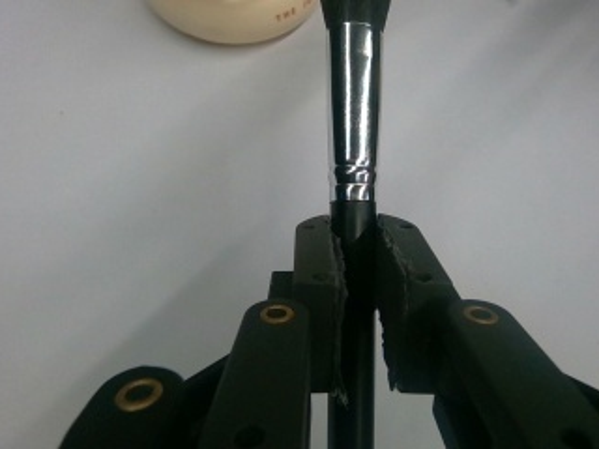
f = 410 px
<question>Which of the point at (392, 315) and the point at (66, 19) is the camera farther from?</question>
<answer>The point at (66, 19) is deeper.</answer>
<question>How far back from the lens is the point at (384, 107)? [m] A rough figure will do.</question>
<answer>0.22 meters from the camera.</answer>
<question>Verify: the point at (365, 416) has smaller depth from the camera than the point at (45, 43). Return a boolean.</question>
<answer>true</answer>
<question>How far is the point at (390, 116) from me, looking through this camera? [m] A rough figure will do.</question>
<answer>Around 0.22 meters.</answer>
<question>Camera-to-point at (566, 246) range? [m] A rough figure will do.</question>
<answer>That's 0.20 meters.</answer>
